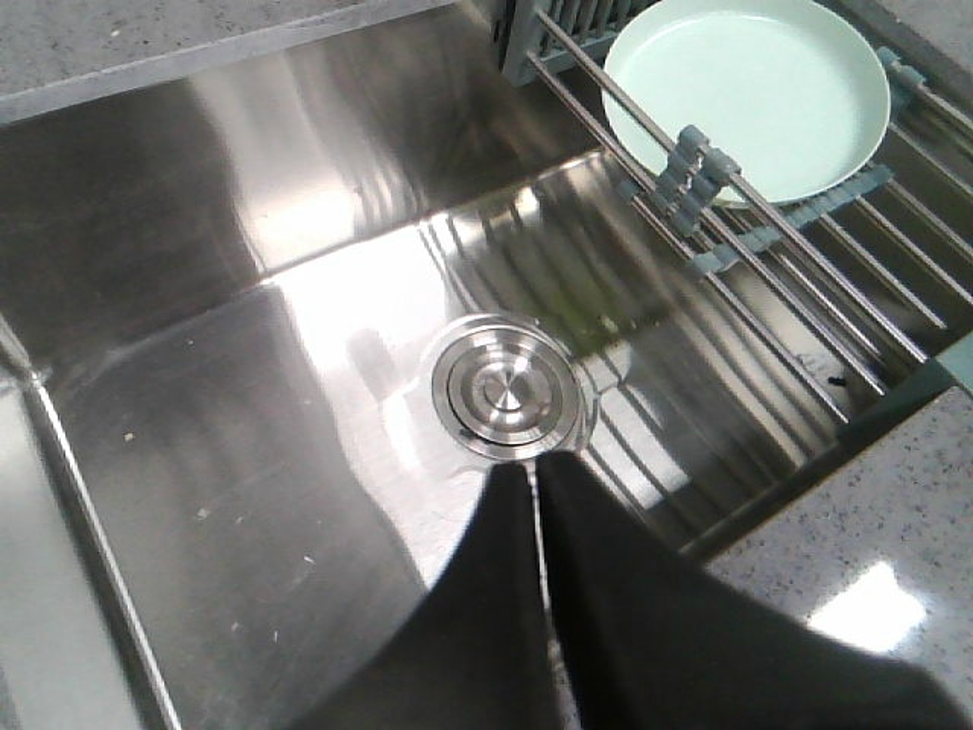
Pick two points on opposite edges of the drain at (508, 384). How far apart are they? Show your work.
Actual size ≈ 10.2 cm
Edge pixels: (439, 416), (565, 359)
Size in pixels = √((565 − 439)² + (416 − 359)²) = 138 px
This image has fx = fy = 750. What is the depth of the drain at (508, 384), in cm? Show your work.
Distance from the camera = focal length × actual size / size in pixels = 750 × 10.2 / 138 = 55.4 cm
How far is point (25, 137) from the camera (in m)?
0.362
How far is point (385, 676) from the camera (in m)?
0.064
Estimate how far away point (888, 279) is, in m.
0.462
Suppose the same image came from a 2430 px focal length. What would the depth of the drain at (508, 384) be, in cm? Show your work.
Distance from the camera = focal length × actual size / size in pixels = 2430 × 10.2 / 138 = 179.6 cm
